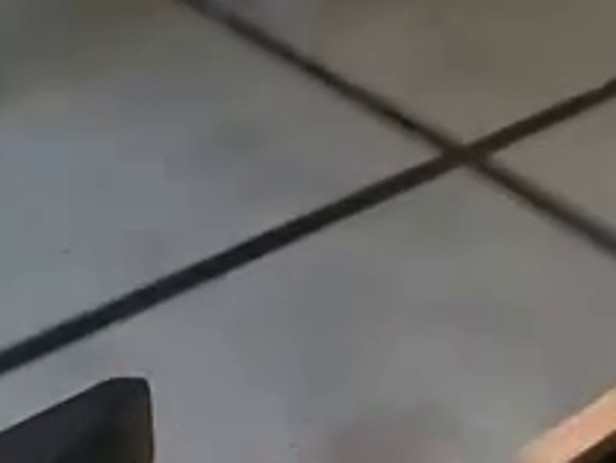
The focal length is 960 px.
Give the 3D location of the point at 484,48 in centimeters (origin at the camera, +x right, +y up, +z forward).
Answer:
(51.5, 52.6, 274.4)

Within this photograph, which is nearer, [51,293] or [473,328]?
[473,328]

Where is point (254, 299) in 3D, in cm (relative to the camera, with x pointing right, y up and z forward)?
(-9.9, -13.3, 187.0)

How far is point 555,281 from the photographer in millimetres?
1816

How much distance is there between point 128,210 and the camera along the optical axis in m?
2.191

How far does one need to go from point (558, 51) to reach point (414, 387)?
1.416m

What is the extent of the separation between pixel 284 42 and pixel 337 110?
0.504 metres

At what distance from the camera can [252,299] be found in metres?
1.870

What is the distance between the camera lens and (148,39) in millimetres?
3029

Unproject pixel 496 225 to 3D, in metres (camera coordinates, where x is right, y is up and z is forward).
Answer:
(0.400, 0.012, 1.991)

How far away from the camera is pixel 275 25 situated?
303.5 centimetres

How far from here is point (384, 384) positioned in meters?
1.630

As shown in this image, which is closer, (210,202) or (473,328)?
(473,328)

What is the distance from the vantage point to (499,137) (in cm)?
230.8

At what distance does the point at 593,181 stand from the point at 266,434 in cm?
99.2

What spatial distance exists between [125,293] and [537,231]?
33.47 inches

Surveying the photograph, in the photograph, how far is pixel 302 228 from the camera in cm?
205.9

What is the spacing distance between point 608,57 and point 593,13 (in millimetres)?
322

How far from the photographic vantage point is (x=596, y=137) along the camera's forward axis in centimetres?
225.9

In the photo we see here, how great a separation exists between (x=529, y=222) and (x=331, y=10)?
4.437 ft
